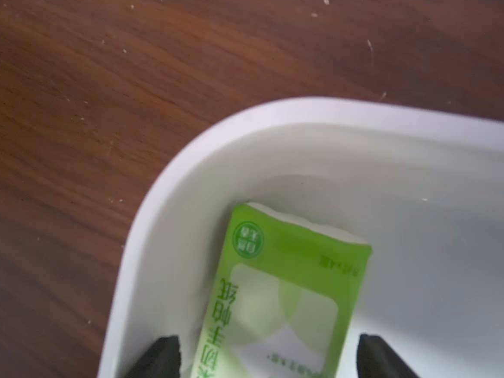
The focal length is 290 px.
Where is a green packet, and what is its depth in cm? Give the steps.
Pixel: (290, 269)
Edge pixels: (207, 308), (342, 345)
Size in pixels = sqrt((342 - 207)**2 + (345 - 308)**2) = 140 px
Real size ~ 4.8 cm
Distance from the camera = focal length * real size / size in pixels = 290 * 4.8 / 140 = 9.9 cm
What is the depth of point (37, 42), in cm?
17.2
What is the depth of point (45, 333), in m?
0.16
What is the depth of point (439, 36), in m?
0.12
